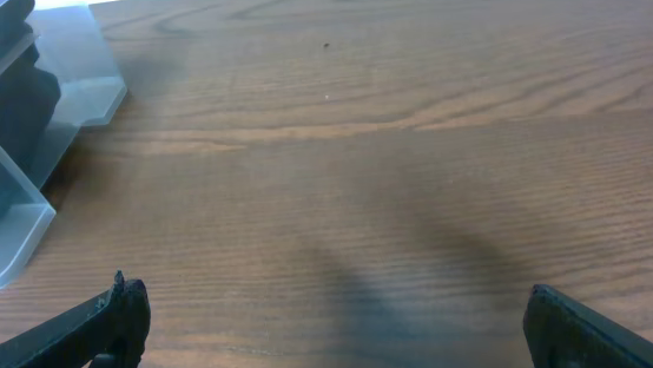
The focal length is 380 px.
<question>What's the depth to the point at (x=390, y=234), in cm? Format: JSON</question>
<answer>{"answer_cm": 25.5}</answer>
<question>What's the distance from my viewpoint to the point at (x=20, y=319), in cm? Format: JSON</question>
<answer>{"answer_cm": 25.4}</answer>
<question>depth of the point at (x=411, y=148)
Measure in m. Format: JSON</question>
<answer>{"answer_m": 0.302}</answer>
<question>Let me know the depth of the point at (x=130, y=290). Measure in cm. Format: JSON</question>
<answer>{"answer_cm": 9.0}</answer>
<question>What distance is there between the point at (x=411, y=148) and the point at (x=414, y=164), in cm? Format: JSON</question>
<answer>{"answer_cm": 1.8}</answer>
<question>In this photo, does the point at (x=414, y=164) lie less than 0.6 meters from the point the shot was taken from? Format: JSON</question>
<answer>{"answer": true}</answer>
